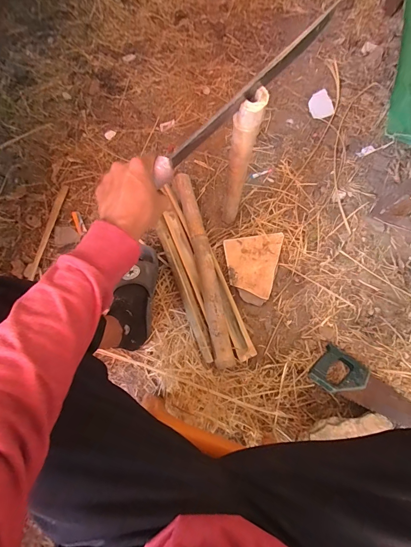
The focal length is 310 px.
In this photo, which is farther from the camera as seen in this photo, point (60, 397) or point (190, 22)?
point (190, 22)

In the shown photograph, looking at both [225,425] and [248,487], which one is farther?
[225,425]

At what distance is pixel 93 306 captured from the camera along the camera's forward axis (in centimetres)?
30.6

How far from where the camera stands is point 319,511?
411mm

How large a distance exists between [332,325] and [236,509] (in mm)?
456

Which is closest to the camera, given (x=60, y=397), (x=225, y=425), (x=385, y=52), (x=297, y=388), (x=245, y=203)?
(x=60, y=397)

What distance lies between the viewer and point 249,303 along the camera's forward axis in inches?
29.97

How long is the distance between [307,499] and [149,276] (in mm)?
510

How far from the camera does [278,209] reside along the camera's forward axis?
2.665 feet

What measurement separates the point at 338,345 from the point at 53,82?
1077mm

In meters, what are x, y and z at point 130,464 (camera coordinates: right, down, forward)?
(-0.092, 0.233, 0.375)

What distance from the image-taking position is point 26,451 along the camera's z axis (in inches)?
9.50

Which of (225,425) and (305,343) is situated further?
(305,343)

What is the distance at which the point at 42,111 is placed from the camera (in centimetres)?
87.9

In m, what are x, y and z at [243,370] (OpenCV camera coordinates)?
(0.088, 0.222, 0.709)

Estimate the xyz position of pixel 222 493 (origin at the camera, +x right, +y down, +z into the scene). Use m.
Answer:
(0.022, 0.286, 0.401)

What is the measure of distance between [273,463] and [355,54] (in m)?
1.099

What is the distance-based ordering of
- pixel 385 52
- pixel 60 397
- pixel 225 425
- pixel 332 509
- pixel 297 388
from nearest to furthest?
pixel 60 397, pixel 332 509, pixel 225 425, pixel 297 388, pixel 385 52

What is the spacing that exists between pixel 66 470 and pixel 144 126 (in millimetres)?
851

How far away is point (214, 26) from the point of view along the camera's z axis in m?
0.977

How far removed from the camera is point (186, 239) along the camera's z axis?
787 millimetres

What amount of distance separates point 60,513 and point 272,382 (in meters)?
0.495

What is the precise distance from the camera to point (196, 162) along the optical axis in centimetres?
86.7
